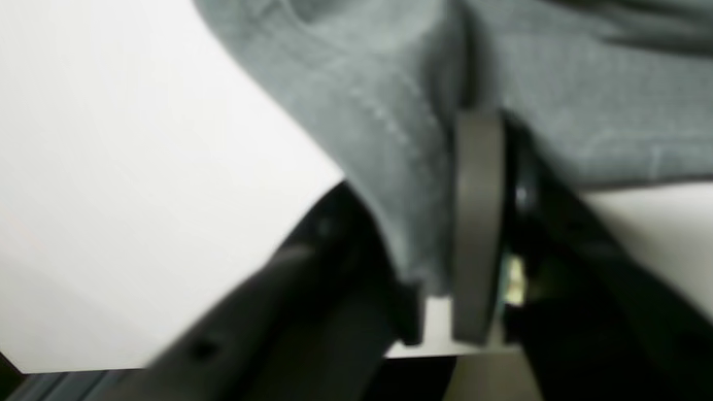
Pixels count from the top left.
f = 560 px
Prompt: depth of the spot at (284, 167)
Give it in centimetres. No need to be exact. Spell it out.
Response: sixteen centimetres

Prompt: Please compute the straight-line distance between the spot at (284, 167) and the spot at (198, 158). Give it in centimetres. No need to be exact. Spell it out.
Response: three centimetres

Prompt: Give an estimate of the distance between the spot at (563, 78) and the spot at (263, 221). Give it in centimetres. No need to be exact. Spell it out.
Response: ten centimetres

Prompt: Compare the depth of the spot at (311, 179) and the spot at (563, 78). Which is farther?
Response: the spot at (311, 179)

Prompt: From the camera, how far is the spot at (187, 103) in centimetres? No need to be exact. Spell it out.
Response: sixteen centimetres

